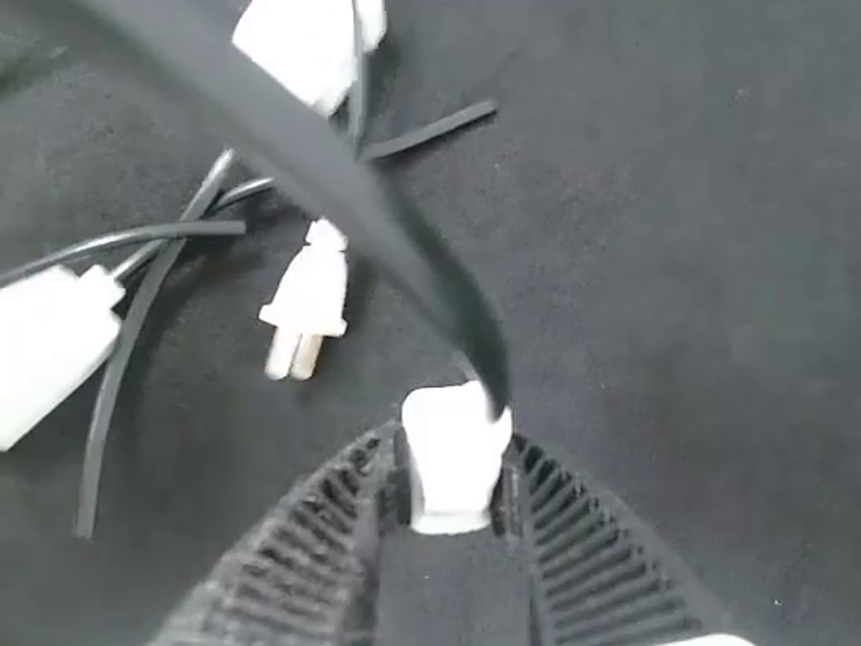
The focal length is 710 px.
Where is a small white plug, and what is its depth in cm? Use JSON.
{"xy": [306, 309], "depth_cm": 20.0}
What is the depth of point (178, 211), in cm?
22.1
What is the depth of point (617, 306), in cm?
22.2
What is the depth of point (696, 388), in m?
0.219
